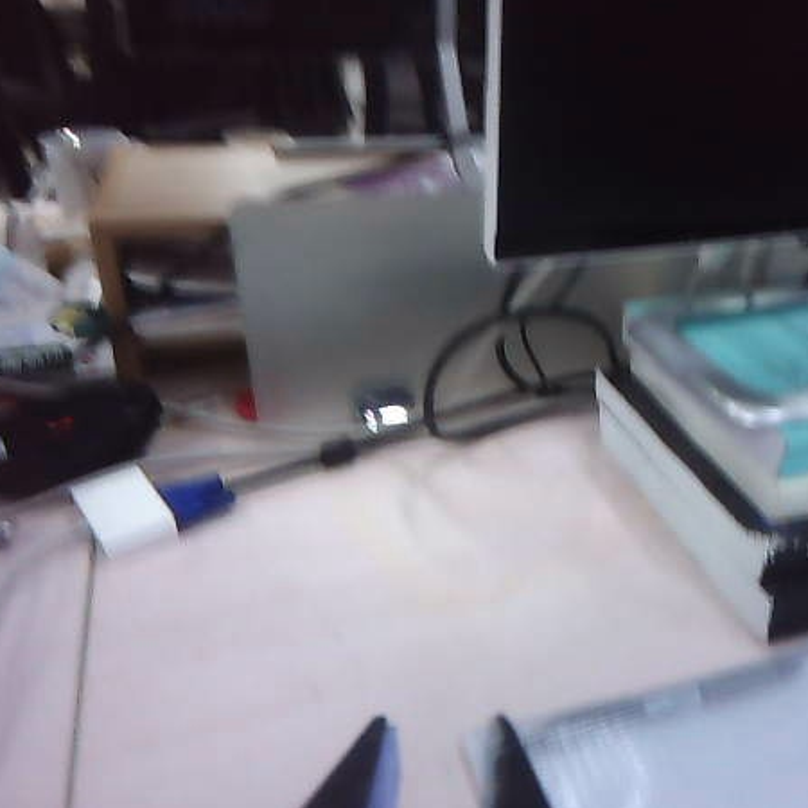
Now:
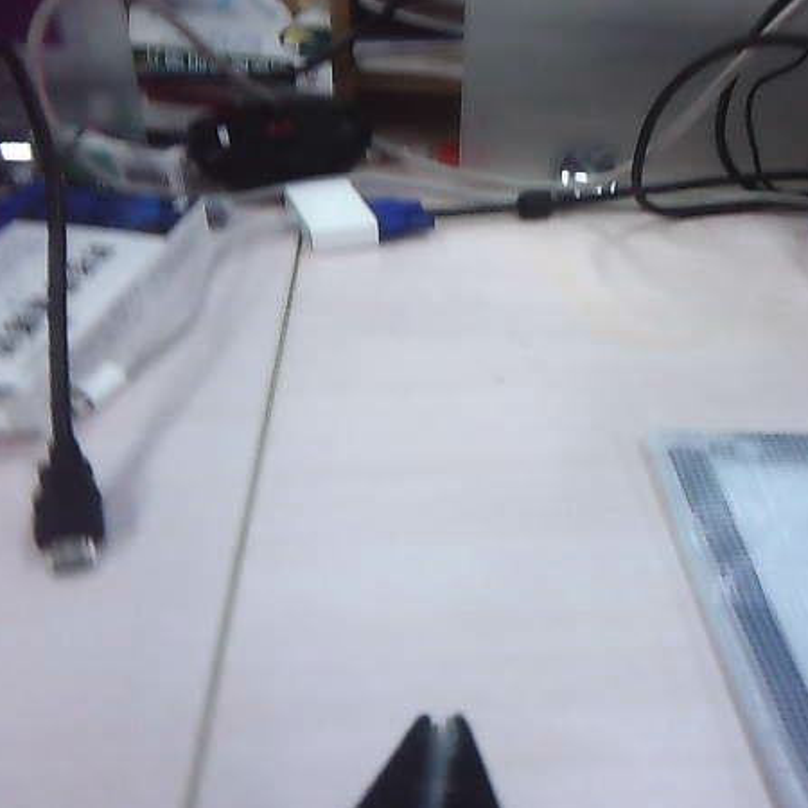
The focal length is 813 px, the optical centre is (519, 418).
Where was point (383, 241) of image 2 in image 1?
[182, 530]
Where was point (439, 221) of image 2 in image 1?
[239, 494]
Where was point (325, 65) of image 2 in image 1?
[104, 343]
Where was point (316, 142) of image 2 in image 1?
[101, 432]
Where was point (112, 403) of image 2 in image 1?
out of view
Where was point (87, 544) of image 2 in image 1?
out of view
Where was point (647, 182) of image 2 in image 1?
[443, 409]
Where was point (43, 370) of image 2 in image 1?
out of view
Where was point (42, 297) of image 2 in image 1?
out of view
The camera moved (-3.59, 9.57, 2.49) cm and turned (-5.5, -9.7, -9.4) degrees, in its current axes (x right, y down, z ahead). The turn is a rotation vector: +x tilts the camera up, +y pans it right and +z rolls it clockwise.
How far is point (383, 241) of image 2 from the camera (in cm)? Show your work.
Same point in image 1: (182, 530)
Lens distortion: small
With the camera's turn undone = (182, 530) rotated by (5.5, 9.7, 9.4) degrees = (328, 405)
Parallax in y = 405 - 241 = 164 px
Pixels from centre = 405 - 418 = -13 px
Depth = (focal length · move down - pixels from centre · move ahead) / parallax = (813 · 9.57 - (-13) · 2.49) / 164 = (7780.41 - (-32.37)) / 164 = 7812.78 / 164 = 47.6 cm
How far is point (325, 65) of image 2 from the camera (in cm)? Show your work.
Same point in image 1: (104, 343)
Lens distortion: small
With the camera's turn undone = (104, 343) rotated by (5.5, 9.7, 9.4) degrees = (282, 218)
Parallax in y = 218 - 65 = 153 px
Pixels from centre = 218 - 418 = -200 px
Depth = (focal length · move down - pixels from centre · move ahead) / parallax = (813 · 9.57 - (-200) · 2.49) / 153 = (7780.41 - (-498)) / 153 = 8278.41 / 153 = 54.1 cm
